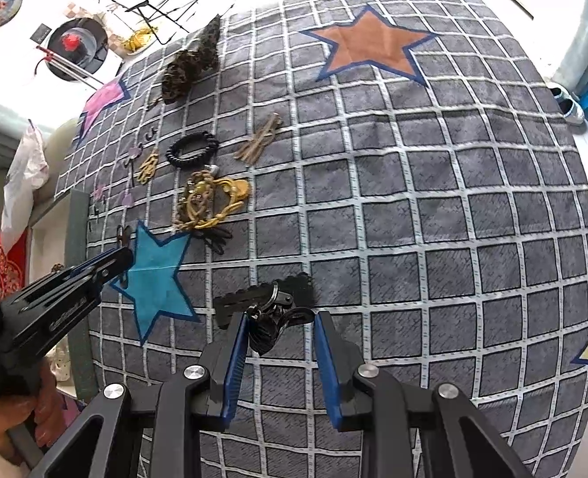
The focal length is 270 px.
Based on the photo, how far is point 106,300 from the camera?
26.6 centimetres

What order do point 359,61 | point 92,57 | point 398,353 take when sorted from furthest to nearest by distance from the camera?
1. point 92,57
2. point 359,61
3. point 398,353

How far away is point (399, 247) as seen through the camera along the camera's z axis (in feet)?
0.61

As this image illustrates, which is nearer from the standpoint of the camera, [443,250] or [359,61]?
[443,250]

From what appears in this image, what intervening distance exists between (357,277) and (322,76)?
0.19m

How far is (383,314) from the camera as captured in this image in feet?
0.59

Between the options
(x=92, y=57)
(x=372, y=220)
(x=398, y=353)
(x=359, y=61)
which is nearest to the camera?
(x=398, y=353)

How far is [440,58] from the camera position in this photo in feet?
0.67

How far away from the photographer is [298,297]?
19.4 cm

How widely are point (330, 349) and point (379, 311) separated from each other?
106 millimetres

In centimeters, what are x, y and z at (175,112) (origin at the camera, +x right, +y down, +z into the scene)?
(-14.4, -15.9, 29.0)

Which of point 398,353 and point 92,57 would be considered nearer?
point 398,353

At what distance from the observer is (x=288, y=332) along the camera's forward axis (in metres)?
0.20

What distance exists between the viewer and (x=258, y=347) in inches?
4.99

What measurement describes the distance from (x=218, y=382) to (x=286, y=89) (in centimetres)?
26.1

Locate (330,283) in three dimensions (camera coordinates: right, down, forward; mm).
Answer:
(26, 32, 195)

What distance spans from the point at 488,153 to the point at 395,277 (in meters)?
0.13

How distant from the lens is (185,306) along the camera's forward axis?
0.751 ft

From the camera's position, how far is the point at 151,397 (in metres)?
0.06

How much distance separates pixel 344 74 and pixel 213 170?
15.9 centimetres

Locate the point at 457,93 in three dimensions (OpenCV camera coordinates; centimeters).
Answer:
(15.2, -13.5, 19.1)

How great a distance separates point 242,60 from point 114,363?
395mm

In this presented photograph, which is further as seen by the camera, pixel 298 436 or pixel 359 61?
pixel 359 61
